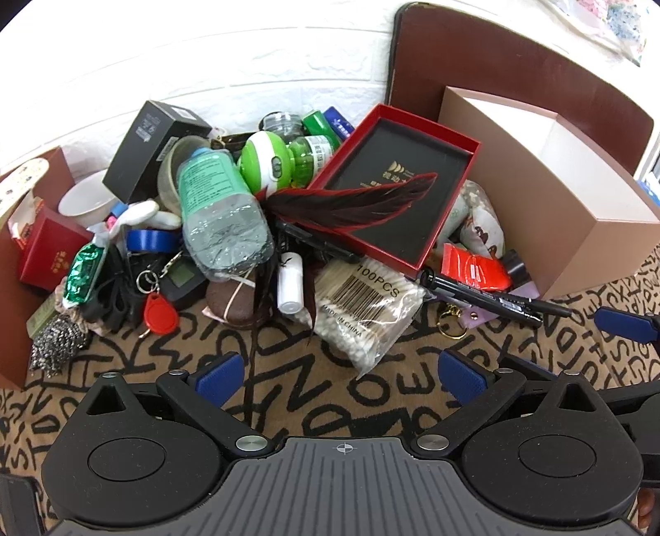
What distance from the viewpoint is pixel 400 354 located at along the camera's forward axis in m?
0.238

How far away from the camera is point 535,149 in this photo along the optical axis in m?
0.476

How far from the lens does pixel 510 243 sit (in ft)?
1.032

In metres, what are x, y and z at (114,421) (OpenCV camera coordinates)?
(-0.058, 0.036, 0.056)

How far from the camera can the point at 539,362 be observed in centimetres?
23.5

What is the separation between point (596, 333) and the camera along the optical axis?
0.849 feet

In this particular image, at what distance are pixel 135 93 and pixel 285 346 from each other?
371mm

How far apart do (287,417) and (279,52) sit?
39.8cm

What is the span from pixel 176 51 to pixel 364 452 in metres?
0.428

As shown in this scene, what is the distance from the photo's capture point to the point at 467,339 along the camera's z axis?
25.2cm

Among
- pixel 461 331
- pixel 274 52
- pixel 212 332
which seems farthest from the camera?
pixel 274 52

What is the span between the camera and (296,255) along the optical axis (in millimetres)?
219

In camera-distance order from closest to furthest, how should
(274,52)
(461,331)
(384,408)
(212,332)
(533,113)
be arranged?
(384,408) → (212,332) → (461,331) → (274,52) → (533,113)

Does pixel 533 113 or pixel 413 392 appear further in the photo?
pixel 533 113

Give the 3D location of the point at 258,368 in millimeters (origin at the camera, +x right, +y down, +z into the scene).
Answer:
(-63, 66, 220)

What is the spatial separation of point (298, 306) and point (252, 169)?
11.7 centimetres

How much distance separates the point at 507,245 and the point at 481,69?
11.17 inches

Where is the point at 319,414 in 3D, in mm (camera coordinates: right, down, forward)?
(-16, 94, 202)

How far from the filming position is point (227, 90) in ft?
1.063

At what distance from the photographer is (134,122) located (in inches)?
8.60

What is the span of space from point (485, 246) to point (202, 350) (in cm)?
27.6

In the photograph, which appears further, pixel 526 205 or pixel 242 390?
pixel 526 205

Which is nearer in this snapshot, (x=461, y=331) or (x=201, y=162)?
(x=201, y=162)
